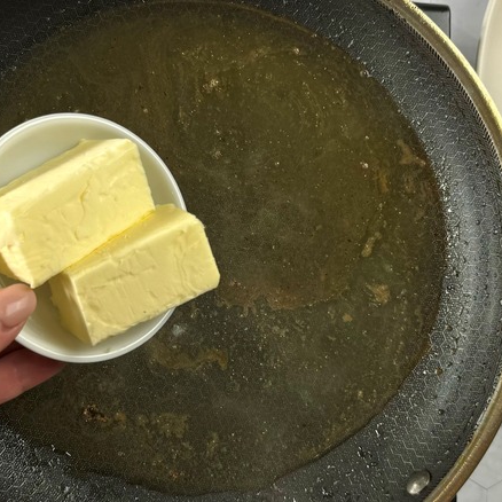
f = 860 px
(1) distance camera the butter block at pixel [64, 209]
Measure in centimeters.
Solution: 29.0 centimeters.
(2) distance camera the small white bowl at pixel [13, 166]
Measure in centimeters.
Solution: 31.7 centimeters.
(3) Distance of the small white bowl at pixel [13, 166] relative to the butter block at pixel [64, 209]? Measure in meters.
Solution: 0.039 meters.
